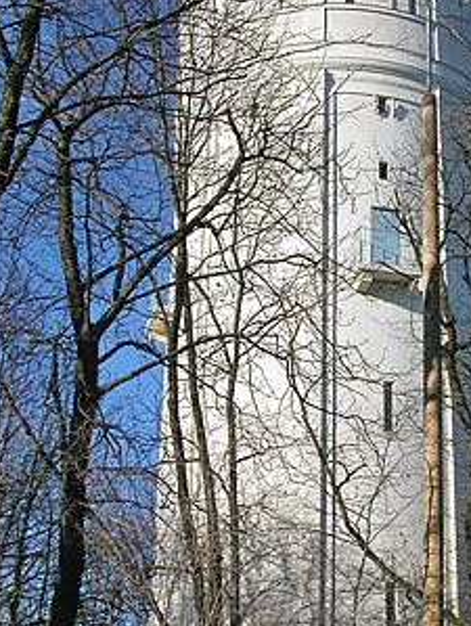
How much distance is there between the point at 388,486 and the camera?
2153cm

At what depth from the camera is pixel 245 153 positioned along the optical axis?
13080 mm

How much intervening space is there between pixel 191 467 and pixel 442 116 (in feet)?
26.9

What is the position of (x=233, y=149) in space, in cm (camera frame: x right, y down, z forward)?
(-3, -255, 1816)

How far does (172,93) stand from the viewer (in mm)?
8377

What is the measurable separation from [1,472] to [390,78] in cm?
1124

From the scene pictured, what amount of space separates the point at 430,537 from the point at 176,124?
7.72m

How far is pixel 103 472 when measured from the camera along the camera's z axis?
11.6 m

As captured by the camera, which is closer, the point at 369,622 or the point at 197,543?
the point at 197,543

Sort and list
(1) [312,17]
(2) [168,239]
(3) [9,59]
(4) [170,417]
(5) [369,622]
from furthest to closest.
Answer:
(1) [312,17]
(5) [369,622]
(4) [170,417]
(2) [168,239]
(3) [9,59]

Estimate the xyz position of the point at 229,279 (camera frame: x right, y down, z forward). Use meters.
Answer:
(-0.11, -0.64, 22.05)

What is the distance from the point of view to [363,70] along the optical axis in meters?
24.0

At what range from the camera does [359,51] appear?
24.2m

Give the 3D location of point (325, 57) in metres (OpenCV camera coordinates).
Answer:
(1.87, -5.32, 24.03)

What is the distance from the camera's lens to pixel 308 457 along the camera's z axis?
71.8 feet

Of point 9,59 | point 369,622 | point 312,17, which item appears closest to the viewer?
point 9,59

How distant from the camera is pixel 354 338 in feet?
74.1

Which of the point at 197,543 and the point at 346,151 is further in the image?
the point at 346,151

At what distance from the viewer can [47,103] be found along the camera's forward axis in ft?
30.9

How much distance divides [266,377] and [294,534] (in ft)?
10.8

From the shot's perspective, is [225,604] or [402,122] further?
[402,122]

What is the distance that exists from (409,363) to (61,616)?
11803 mm

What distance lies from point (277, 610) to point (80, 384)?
8.93 m
